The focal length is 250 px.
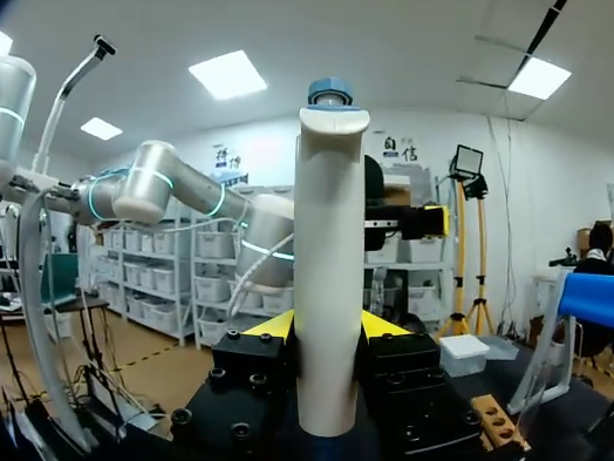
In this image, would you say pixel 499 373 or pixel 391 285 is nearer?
pixel 499 373

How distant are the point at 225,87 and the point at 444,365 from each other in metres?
2.637

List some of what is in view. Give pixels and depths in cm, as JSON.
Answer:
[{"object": "white barrel", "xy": [331, 266], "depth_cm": 8.2}]

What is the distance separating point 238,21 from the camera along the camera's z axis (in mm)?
1255

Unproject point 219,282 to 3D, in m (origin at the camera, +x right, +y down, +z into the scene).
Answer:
(-0.798, 0.468, 2.123)

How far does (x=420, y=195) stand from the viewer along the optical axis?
7.361 ft

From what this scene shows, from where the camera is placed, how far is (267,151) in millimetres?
2709

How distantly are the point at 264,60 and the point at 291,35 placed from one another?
38.8 centimetres

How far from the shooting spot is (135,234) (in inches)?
98.50

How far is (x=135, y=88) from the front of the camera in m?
1.863

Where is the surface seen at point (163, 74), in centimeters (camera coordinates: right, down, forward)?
(-144.5, -148.3, 175.5)

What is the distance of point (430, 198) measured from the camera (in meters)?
2.212

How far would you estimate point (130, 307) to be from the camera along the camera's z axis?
248.5 centimetres

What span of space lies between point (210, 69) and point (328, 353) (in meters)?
2.414

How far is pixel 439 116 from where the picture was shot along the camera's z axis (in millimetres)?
2278

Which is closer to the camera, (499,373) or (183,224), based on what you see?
(499,373)

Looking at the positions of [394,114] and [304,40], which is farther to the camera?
[394,114]

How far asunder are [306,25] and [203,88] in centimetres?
131.0
